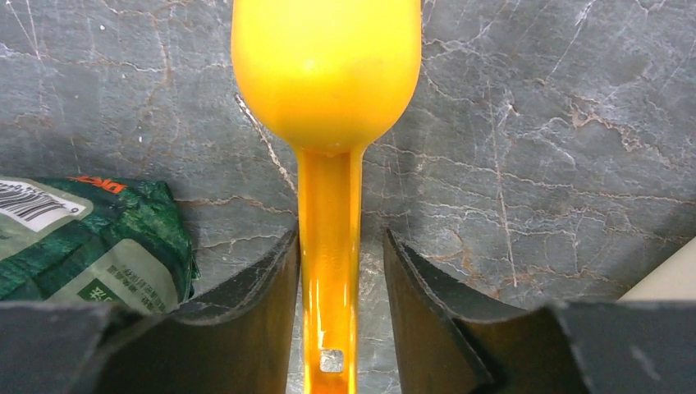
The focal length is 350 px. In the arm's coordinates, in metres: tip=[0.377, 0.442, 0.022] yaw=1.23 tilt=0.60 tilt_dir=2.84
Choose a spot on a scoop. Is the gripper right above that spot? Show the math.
Scoop: pixel (327, 52)
Where the gripper would land: (341, 239)
Error right in the image ≈ -0.001 m
Error up in the image ≈ 0.069 m
Image right, in the arm's axes = (cos(yaw), sin(yaw)) = (cos(1.23), sin(1.23)) = (0.334, 0.942)
Image up, in the arm's axes = (-sin(yaw), cos(yaw)) = (-0.942, 0.334)
Move = error right × image right + error up × image up = -0.001 × (0.334, 0.942) + 0.069 × (-0.942, 0.334) = (-0.065, 0.022) m
Goal = tip + move = (0.377, 0.442) + (-0.065, 0.022) = (0.312, 0.464) m
Length of the move = √((-0.065)² + 0.022²) = 0.069 m
Lined up (within 0.02 m)? 0.069 ≥ 0.02, so no
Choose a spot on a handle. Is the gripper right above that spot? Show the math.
Handle: pixel (329, 174)
Where the gripper would land: (341, 239)
Error right in the image ≈ -0.003 m
Error up in the image ≈ 0.033 m
Image right, in the arm's axes = (cos(yaw), sin(yaw)) = (cos(1.23), sin(1.23)) = (0.334, 0.942)
Image up, in the arm's axes = (-sin(yaw), cos(yaw)) = (-0.942, 0.334)
Move = error right × image right + error up × image up = -0.003 × (0.334, 0.942) + 0.033 × (-0.942, 0.334) = (-0.032, 0.008) m
Goal = tip + move = (0.377, 0.442) + (-0.032, 0.008) = (0.345, 0.450) m
Length of the move = √((-0.032)² + 0.008²) = 0.033 m
Lined up (within 0.02 m)? 0.033 ≥ 0.02, so no
